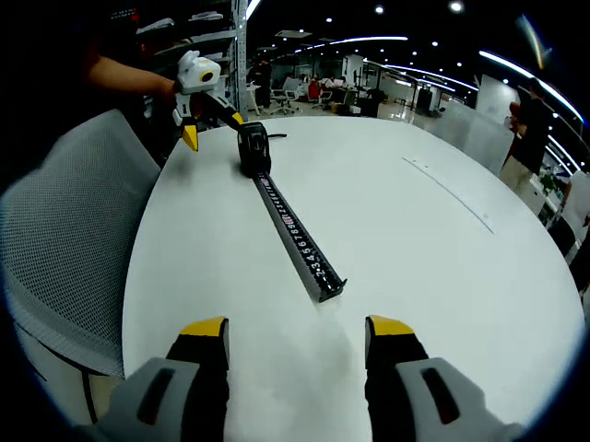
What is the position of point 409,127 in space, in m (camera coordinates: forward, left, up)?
(0.790, -0.570, 0.514)

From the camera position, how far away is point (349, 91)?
377.4 cm

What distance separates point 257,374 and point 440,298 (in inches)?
7.70

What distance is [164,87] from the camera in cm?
23.3

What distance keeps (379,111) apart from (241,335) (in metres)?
5.422

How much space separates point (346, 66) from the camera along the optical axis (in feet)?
12.866

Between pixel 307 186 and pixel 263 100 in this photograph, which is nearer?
pixel 307 186

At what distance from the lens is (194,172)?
34.0cm

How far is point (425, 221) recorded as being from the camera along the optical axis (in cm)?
25.4

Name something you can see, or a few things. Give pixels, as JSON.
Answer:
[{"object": "grey mesh chair", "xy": [64, 248]}]

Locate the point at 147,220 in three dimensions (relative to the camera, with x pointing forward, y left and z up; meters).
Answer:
(0.236, 0.236, 0.010)

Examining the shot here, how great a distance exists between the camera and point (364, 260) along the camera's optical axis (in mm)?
202

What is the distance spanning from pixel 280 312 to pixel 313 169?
26.3 centimetres

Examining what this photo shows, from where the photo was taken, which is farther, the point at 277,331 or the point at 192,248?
the point at 192,248

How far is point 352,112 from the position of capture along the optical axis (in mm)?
3824

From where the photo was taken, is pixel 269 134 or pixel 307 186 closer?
pixel 307 186

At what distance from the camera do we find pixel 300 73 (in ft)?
14.060

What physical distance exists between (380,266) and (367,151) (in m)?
0.345
